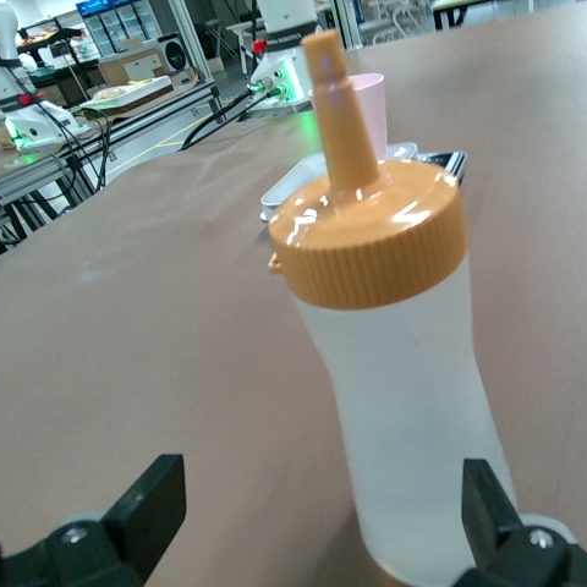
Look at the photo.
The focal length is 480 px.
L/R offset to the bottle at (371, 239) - right by 1.3 cm
